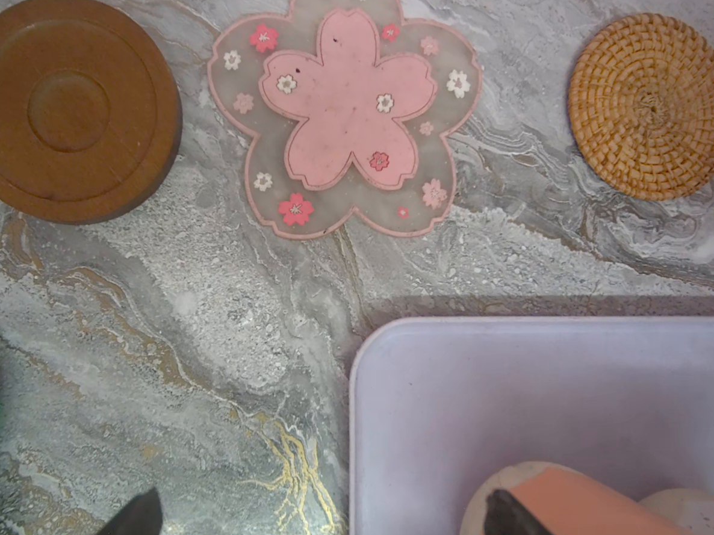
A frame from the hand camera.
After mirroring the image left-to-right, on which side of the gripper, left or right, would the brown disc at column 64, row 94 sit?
right

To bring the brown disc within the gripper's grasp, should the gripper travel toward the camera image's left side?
yes

